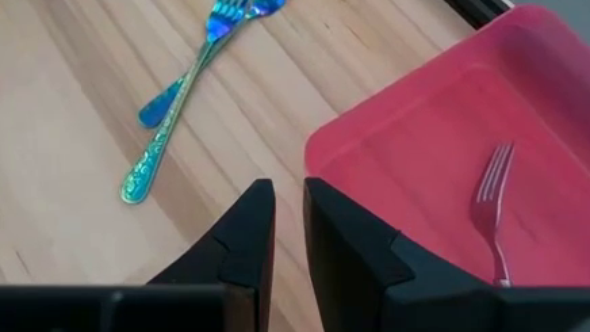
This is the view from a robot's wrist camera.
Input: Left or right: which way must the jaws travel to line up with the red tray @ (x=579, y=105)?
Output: right
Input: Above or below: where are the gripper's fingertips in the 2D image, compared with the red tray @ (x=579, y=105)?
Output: below
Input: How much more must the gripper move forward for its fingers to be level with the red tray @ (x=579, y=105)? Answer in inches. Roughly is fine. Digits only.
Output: 7
